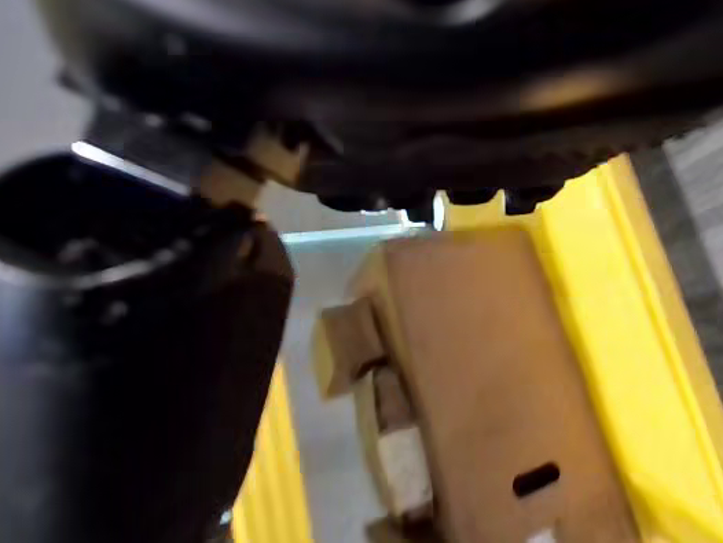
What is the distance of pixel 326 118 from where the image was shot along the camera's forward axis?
0.173 feet

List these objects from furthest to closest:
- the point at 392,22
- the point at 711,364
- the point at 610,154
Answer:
the point at 711,364 → the point at 610,154 → the point at 392,22

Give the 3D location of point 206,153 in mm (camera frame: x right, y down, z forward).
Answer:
(-20, -15, 56)

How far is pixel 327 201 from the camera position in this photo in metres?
0.10

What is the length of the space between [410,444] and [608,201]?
45.7 cm

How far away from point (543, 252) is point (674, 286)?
206 millimetres

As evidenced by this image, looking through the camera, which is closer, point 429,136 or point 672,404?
point 429,136

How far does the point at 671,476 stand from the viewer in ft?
1.76

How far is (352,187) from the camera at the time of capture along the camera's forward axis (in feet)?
0.27

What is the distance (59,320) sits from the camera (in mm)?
42

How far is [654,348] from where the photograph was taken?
54.4cm

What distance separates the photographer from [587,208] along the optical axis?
0.62 m

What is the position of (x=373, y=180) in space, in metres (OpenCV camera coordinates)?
(0.002, -0.017, 0.078)

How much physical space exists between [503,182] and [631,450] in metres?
0.70

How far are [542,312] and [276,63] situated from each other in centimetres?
72.0

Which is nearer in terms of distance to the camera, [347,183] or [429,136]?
[429,136]

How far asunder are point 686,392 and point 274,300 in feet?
2.14

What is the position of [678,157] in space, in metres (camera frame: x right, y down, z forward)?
(0.552, -0.199, 0.682)

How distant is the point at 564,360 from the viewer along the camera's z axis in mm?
666

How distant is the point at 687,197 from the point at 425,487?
64.9 centimetres

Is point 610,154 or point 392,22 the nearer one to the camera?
point 392,22

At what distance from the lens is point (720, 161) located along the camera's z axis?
0.62m

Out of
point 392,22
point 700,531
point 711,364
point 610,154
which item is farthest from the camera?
point 711,364
